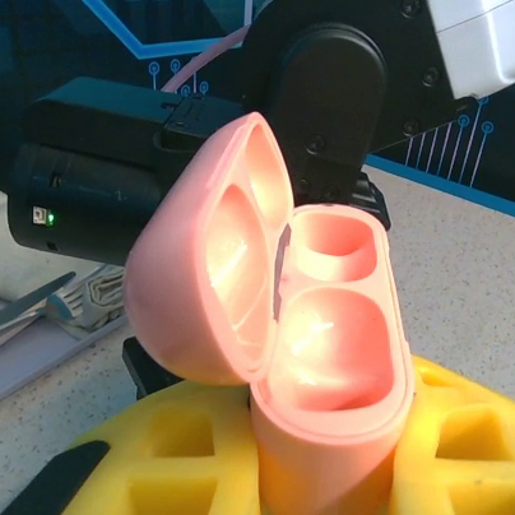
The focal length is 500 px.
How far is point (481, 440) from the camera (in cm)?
6.8
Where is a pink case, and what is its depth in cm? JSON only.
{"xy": [325, 365], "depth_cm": 7.0}
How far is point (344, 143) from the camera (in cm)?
15.1
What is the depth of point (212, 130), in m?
0.177
